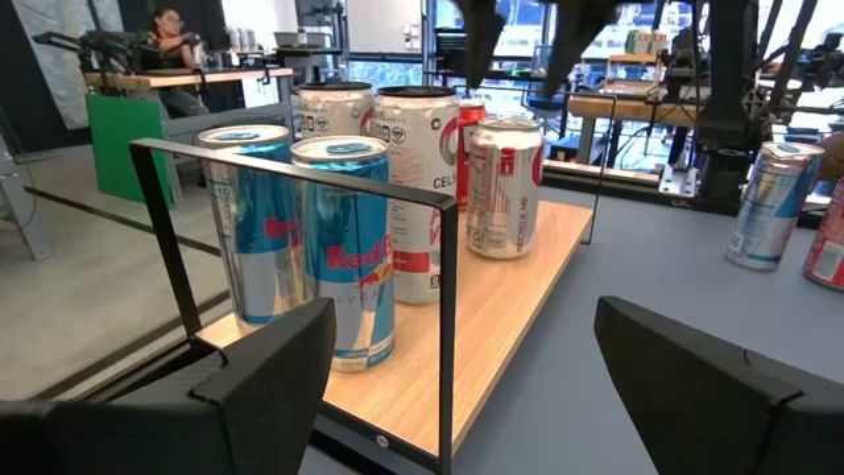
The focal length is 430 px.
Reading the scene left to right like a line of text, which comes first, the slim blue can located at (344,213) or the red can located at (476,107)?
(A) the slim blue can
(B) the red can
(A)
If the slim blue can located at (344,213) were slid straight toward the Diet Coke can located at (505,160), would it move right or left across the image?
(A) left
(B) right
(B)
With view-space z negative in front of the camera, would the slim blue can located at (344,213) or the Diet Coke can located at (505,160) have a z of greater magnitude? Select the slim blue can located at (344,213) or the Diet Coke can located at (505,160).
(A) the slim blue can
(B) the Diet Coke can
(B)
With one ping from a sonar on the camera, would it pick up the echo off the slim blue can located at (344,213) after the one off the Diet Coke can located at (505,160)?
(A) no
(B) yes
(A)
